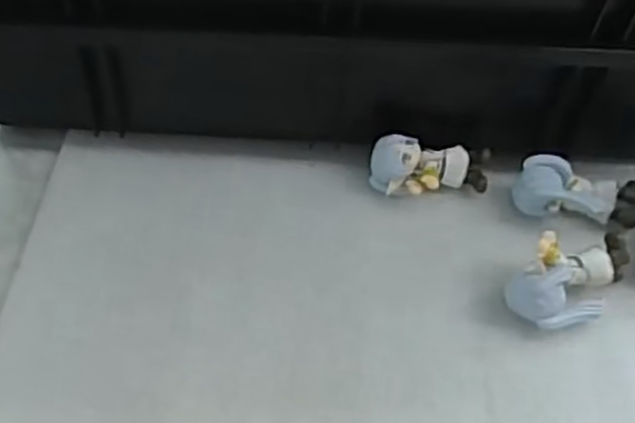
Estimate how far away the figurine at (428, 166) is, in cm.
40.1
